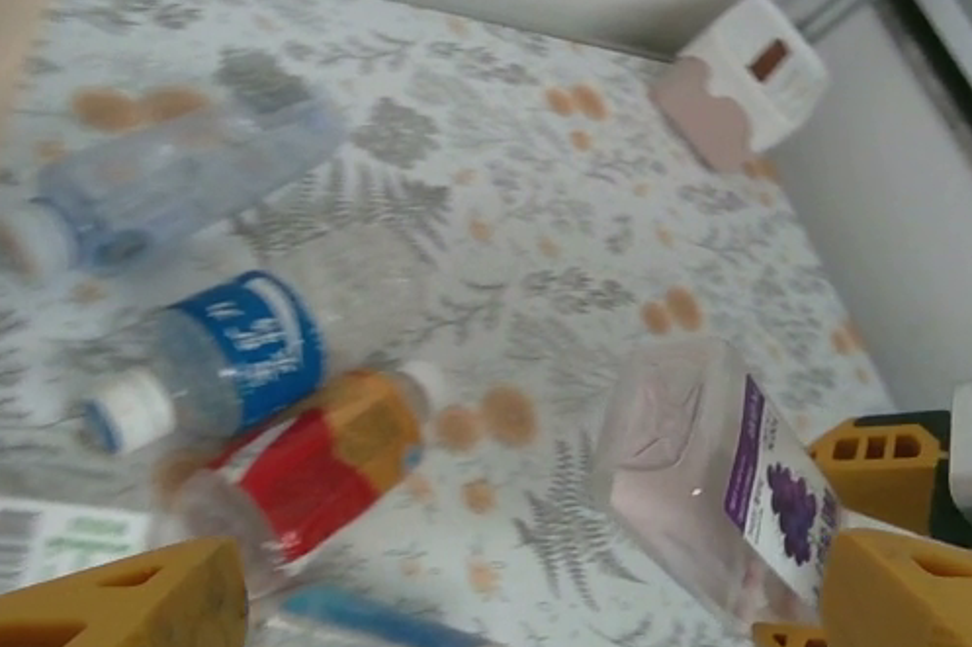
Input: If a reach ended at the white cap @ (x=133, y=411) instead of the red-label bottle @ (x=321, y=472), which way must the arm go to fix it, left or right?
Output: right
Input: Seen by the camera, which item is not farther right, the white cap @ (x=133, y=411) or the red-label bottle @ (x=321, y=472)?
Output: the white cap
